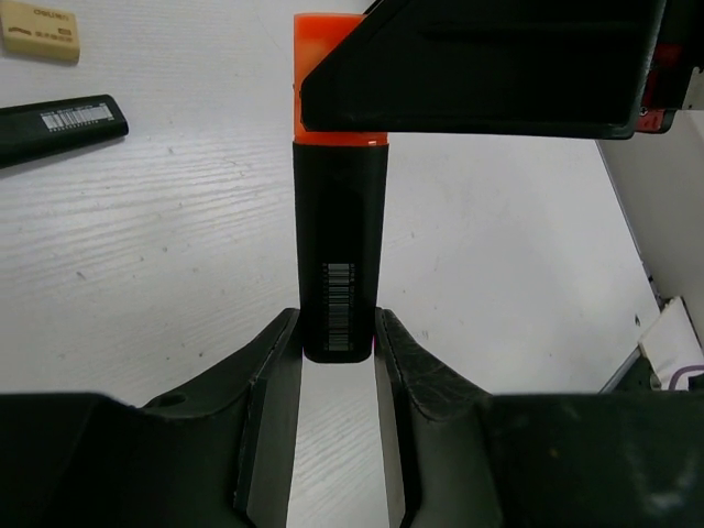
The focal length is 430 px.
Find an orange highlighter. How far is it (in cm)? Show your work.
Position in the image: (338, 165)
Opposite edges: (295, 188), (384, 188)
Size in the image = 384 − 295 = 89 px
Real size ≈ 2.6 cm
Depth = focal length × real size / size in the image = 430 × 2.6 / 89 = 12.6 cm
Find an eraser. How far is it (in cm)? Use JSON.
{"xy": [40, 32], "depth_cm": 21.9}
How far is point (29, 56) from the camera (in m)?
0.224
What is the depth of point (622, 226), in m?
0.629
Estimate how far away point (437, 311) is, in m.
0.362
